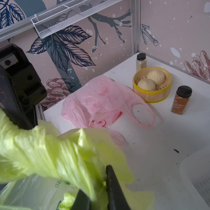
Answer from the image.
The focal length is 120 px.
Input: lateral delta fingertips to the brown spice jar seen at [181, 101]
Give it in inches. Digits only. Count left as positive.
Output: -11.4
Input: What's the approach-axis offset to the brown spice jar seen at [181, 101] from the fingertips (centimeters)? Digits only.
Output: 31.2
